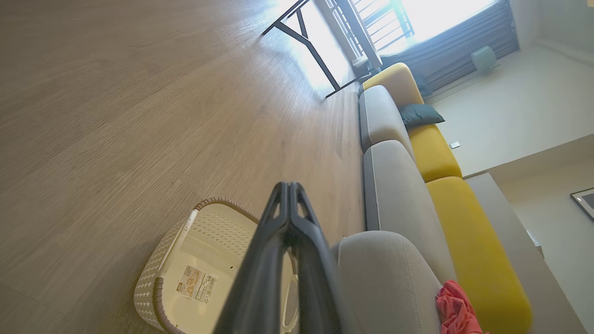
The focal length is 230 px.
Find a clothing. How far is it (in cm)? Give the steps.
Pixel: (457, 308)
Endpoints: (438, 311), (471, 306)
Size in the image = √((471 - 438)² + (311 - 306)²) = 33 px
Actual size ≈ 8.8 cm
Depth = focal length × actual size / size in the image = 230 × 8.8 / 33 = 61.3 cm
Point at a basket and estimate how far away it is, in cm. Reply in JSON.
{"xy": [162, 278], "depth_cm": 31.3}
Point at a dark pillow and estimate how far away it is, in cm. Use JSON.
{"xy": [420, 114], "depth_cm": 251.6}
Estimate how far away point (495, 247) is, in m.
1.33
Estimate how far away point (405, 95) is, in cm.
269.6
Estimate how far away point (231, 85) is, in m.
0.88
